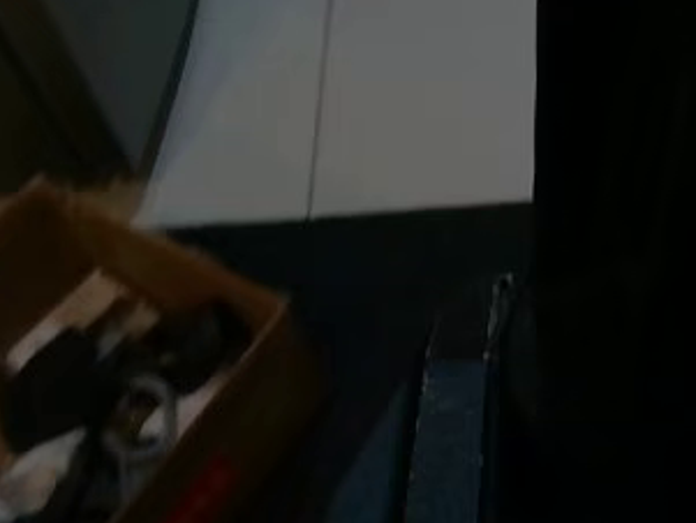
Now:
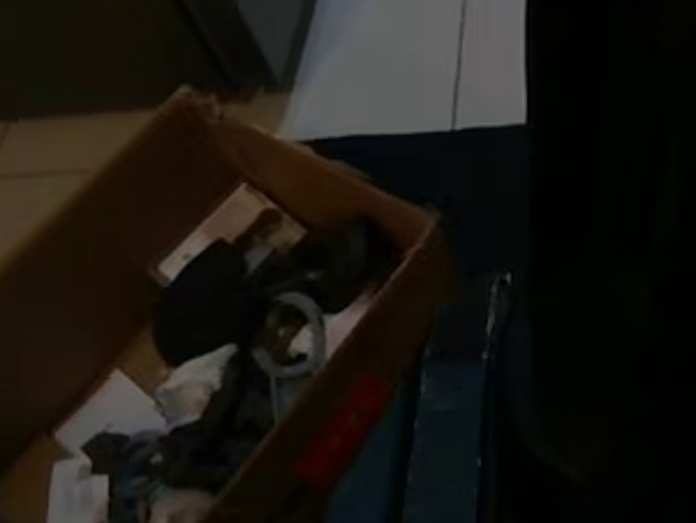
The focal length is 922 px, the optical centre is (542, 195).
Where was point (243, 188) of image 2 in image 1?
[97, 275]
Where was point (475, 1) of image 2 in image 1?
[331, 96]
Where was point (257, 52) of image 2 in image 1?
[114, 142]
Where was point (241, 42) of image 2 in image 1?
[98, 134]
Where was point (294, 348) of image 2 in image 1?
[145, 431]
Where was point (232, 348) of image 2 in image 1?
[81, 432]
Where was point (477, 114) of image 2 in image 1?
[333, 203]
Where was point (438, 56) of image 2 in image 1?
[294, 148]
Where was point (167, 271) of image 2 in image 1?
[15, 360]
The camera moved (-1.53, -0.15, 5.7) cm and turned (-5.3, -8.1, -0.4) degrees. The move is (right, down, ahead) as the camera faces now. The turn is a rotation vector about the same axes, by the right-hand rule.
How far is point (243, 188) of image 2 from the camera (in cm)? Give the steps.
Match in image 1: (97, 275)
Lens distortion: small
Corrected for the turn = (97, 275) rotated by (5.3, 8.1, 0.4) degrees = (249, 185)
Shift in x = 249 - 243 = 6 px, too small to triangulate
Estimated depth ≈ 71.0 cm
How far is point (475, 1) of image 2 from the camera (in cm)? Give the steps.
Match in image 1: (331, 96)
Lens distortion: small
Corrected for the turn = (331, 96) rotated by (5.3, 8.1, 0.4) degrees = (464, 11)
Shift in x = 464 - 475 = -11 px
Pixels from centre = 464 - 542 = -78 px
Depth = (focal length · move right - pixels from centre · move ahead) / shift = (922 · (-1.53) - (-78) · 5.7) / (-11) = (-1410.66 - (-444.6)) / (-11) = -966.06 / (-11) = 87.8 cm
